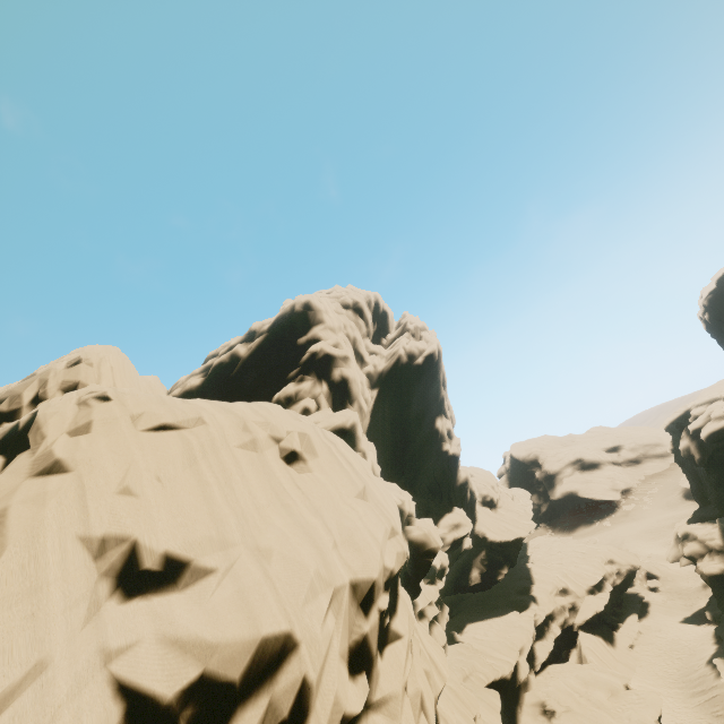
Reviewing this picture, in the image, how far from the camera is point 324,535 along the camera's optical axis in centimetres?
1016

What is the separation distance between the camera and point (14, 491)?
27.2 ft

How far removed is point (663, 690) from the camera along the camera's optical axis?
31.2m

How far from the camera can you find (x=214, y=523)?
9172mm

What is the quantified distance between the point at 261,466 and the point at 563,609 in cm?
4434

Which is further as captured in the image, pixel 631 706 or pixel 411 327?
pixel 411 327

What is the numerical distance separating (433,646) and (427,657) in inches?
52.7

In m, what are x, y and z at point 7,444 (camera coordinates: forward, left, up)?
(11.94, 11.70, -2.70)

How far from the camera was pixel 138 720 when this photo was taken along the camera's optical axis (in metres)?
6.38

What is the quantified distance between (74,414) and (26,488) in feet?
13.9

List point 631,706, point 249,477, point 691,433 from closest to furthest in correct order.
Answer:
point 249,477 < point 631,706 < point 691,433

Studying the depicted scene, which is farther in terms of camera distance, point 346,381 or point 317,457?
point 346,381

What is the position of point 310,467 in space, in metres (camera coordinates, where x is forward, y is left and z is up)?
(13.12, 1.87, -3.83)

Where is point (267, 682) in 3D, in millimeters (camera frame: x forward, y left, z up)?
(7102, 1853, -6292)

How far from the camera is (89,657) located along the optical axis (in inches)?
253

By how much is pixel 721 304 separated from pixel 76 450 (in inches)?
2659

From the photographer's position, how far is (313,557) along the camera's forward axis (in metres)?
9.23

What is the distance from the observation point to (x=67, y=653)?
252 inches

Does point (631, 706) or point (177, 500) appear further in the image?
point (631, 706)

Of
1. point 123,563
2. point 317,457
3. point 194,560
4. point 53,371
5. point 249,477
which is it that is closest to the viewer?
point 123,563

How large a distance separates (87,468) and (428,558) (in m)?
18.0

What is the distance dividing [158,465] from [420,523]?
16.9 metres

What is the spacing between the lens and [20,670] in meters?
5.62
